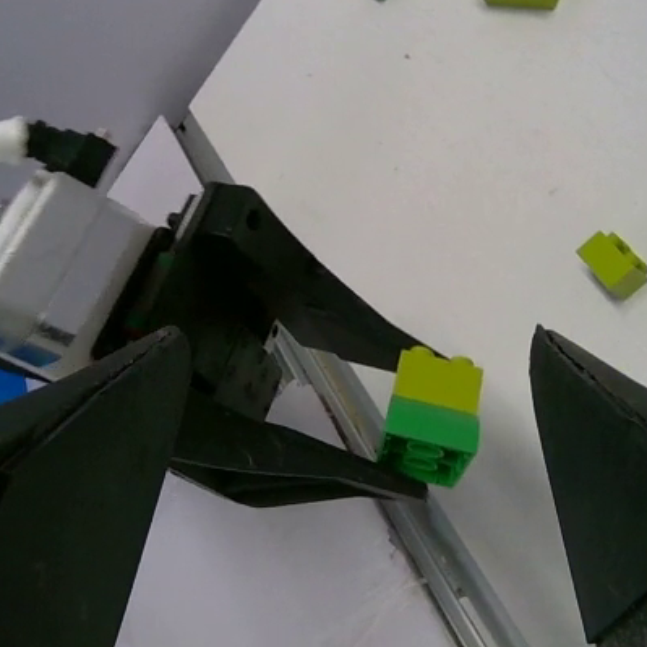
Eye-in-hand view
Which arrow key, left or right, moves a cursor on this image from the green brick at column 430, row 441 toward the lime-green brick at column 621, row 271?
right
Turned a quarter turn counterclockwise, would the green brick at column 430, row 441 sit above the lime-green brick at column 621, row 271 in the picture?
no
Suppose a lens blur is added that grows stronger with distance from the camera. Which of the lime-green brick at column 621, row 271 or the green brick at column 430, row 441 would be less blurred?
the green brick
If pixel rows were numbered from the bottom of the photo upward, which of the green brick at column 430, row 441 or the lime-green brick at column 621, row 271 would sit on a higher-numbered row?
the lime-green brick
